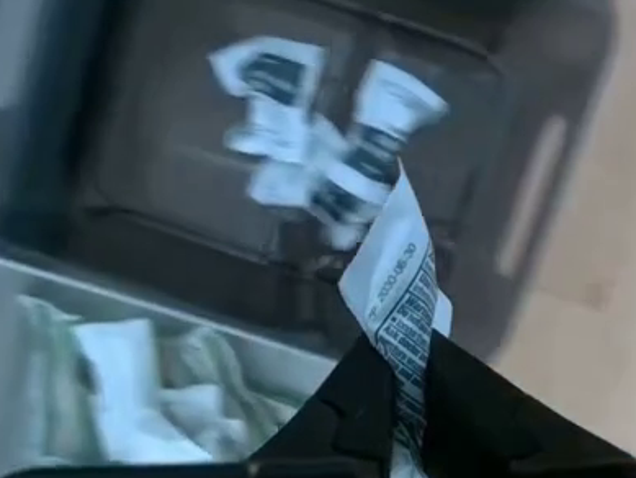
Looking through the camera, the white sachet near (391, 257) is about 9.8 cm away.
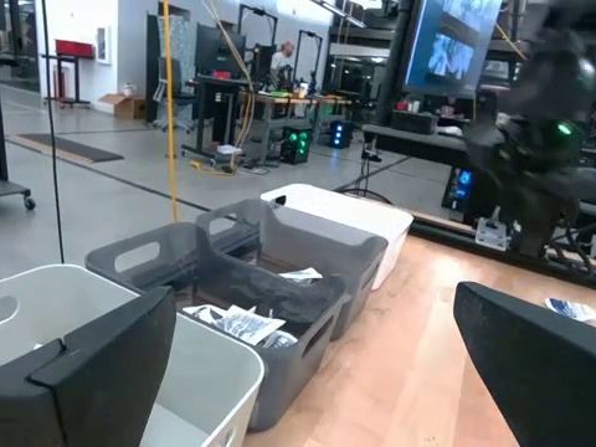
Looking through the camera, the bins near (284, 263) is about 53.8 cm away.
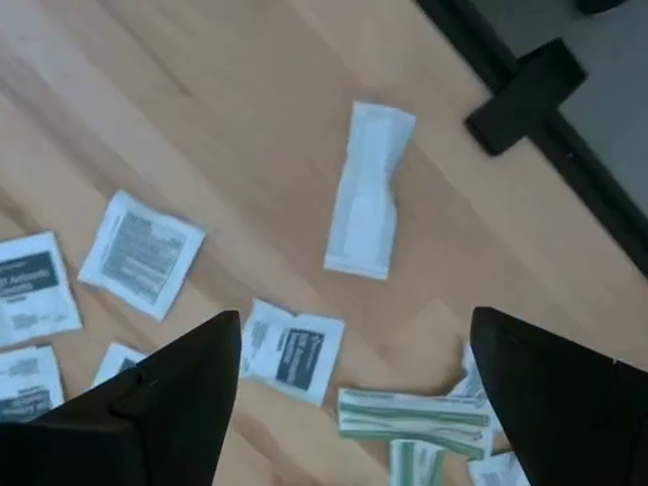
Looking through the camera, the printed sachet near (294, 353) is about 24.3 cm away.
